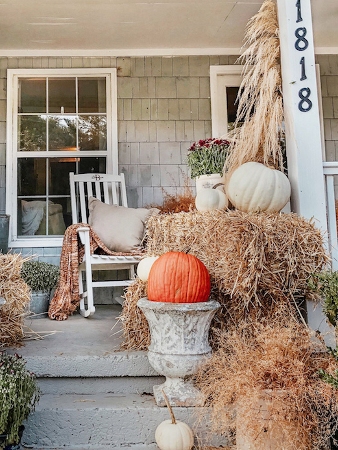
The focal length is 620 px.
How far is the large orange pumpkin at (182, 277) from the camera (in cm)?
281.8
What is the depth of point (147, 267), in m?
3.46
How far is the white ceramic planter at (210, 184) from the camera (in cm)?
409.8
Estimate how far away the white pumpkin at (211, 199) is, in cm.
363.7
